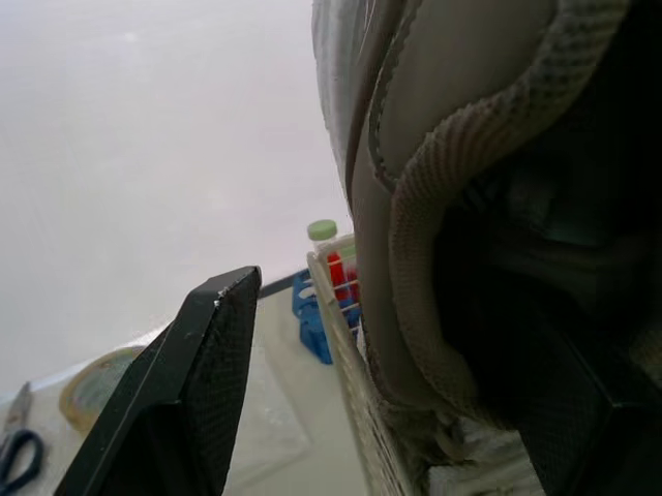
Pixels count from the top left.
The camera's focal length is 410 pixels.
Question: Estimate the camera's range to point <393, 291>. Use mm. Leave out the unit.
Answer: 71

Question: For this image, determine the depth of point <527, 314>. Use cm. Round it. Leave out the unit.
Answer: 7

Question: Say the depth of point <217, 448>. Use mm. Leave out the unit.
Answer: 69

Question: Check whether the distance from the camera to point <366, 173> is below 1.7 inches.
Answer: no

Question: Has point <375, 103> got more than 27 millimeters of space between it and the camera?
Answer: yes

